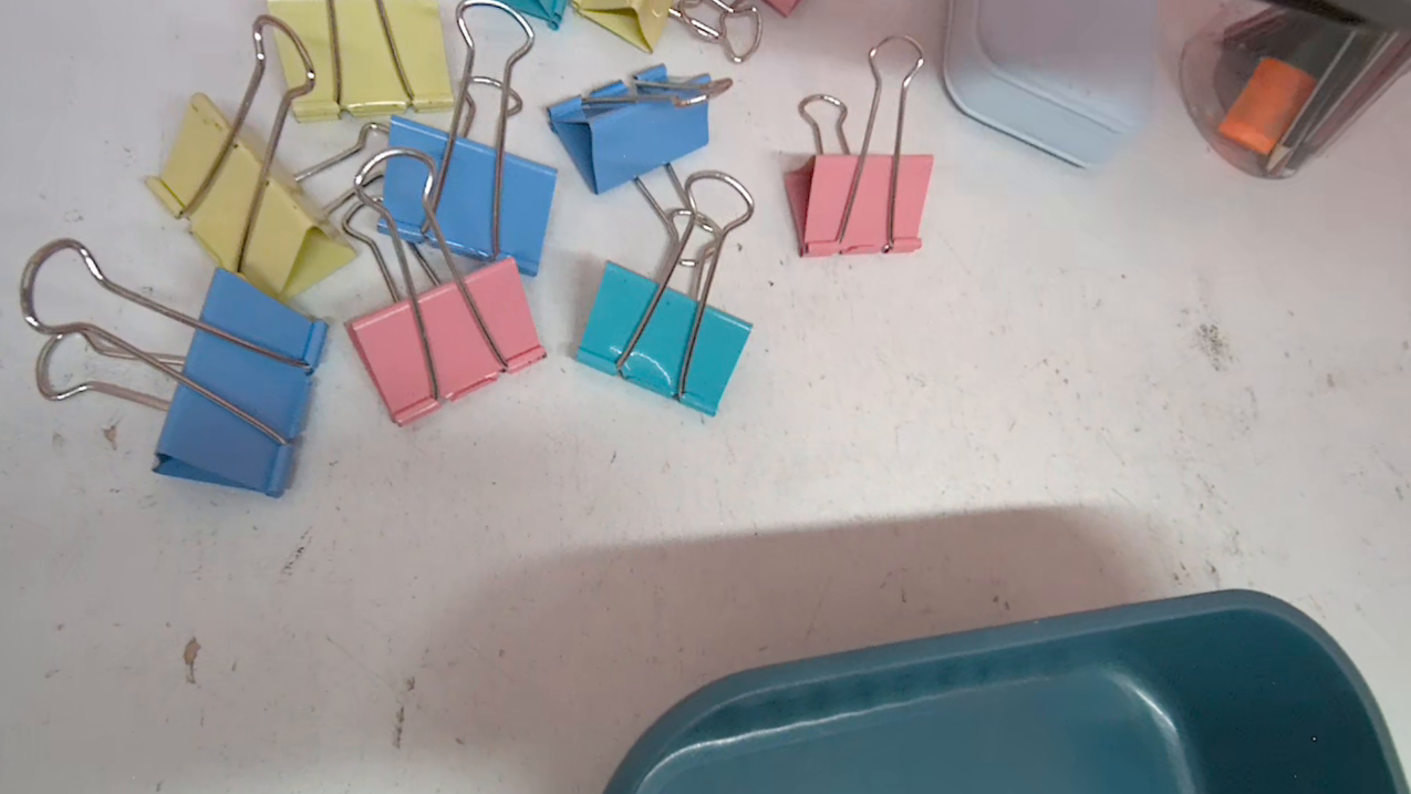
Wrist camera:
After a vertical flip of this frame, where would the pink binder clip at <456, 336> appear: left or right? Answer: left
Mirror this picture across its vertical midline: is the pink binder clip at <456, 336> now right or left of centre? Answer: right
